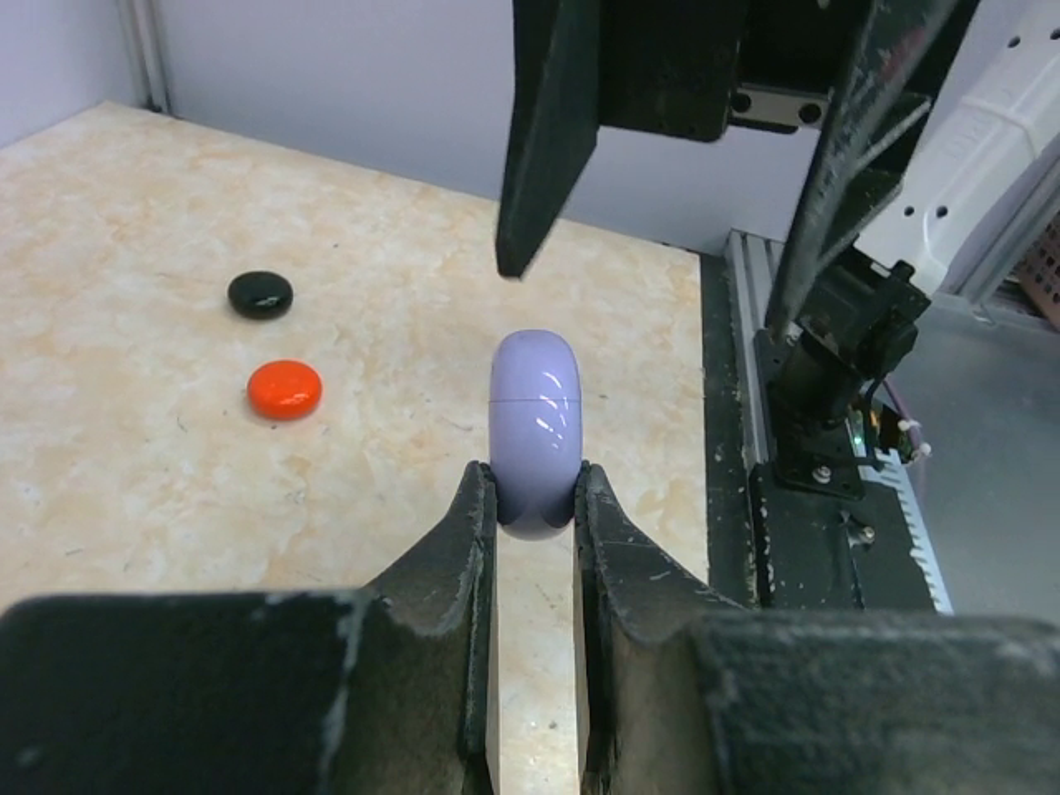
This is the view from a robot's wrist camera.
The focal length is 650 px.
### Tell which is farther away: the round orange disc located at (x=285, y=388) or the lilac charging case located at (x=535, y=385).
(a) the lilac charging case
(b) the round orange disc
b

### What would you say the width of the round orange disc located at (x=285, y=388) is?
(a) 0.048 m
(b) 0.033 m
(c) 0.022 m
a

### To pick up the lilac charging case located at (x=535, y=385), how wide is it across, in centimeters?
1.9 cm

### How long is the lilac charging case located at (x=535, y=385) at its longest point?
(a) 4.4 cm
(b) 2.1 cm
a

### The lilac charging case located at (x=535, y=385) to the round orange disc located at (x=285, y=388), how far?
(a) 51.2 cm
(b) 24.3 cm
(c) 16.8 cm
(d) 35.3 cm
d

